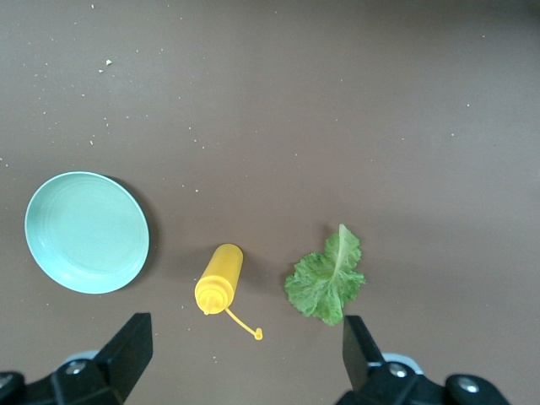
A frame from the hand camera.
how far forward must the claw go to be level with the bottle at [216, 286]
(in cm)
Approximately 21 centimetres.
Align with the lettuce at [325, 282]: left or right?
Right.
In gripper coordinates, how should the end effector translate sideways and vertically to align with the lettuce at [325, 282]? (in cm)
10 centimetres right, then 10 centimetres down.
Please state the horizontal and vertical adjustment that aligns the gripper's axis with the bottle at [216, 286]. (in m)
0.05 metres left, then 0.06 metres down.
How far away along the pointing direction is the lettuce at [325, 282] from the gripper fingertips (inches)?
Approximately 13 inches.
